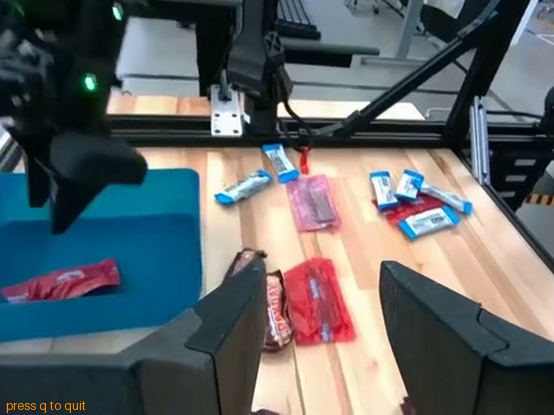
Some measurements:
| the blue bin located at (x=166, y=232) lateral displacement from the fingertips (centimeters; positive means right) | -16.8 |
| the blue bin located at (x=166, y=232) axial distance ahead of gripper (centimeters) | 33.7 |
